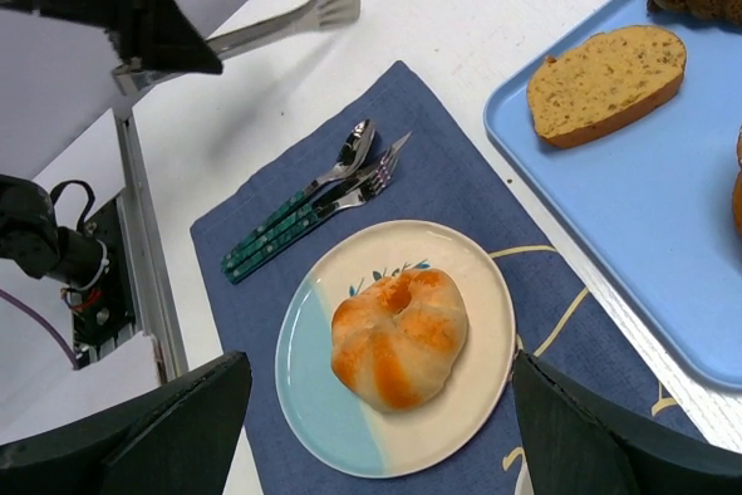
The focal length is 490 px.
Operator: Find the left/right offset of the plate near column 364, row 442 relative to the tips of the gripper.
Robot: 2.3 cm left
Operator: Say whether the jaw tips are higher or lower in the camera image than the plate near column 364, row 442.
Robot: higher
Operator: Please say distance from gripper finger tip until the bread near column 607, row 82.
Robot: 32.4 cm
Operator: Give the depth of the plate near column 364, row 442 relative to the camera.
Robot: 37.2 cm
